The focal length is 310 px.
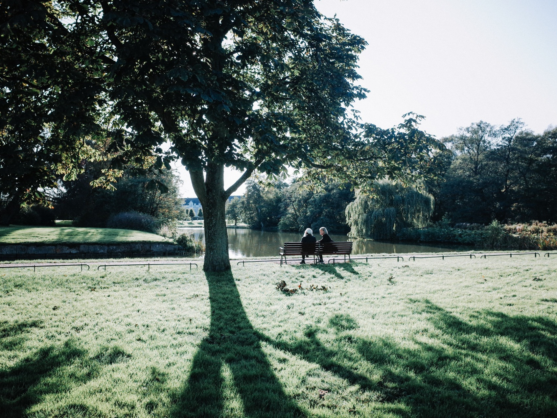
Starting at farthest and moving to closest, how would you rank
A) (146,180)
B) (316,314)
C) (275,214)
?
(275,214) → (146,180) → (316,314)

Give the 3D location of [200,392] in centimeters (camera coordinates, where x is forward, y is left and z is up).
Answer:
(308, 76, -179)

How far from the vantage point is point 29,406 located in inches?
110

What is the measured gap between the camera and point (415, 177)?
928 cm

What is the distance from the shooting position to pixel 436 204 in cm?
4333

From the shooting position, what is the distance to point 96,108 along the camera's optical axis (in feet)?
24.6

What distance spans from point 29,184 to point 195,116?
2.81 metres

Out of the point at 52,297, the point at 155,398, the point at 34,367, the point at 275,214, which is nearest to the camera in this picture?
the point at 155,398

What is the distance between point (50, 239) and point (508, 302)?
68.2 feet

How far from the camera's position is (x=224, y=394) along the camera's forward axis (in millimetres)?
3052

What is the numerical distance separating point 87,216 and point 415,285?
30494 millimetres

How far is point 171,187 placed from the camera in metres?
31.0

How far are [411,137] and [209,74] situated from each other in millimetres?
5541

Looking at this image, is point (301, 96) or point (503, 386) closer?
point (503, 386)

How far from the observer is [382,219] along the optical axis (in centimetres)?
2921

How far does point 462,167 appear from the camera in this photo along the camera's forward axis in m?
43.5

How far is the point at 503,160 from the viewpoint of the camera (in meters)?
42.4

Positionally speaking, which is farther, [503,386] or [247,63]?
[247,63]

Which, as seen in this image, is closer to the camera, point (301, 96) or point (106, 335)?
point (106, 335)

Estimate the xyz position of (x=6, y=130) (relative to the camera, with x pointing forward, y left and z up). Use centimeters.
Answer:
(571, 492, 142)

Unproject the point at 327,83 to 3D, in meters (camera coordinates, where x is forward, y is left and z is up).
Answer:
(7.70, -1.21, 3.09)

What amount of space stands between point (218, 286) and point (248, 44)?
17.9ft

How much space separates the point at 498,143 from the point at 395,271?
45047mm
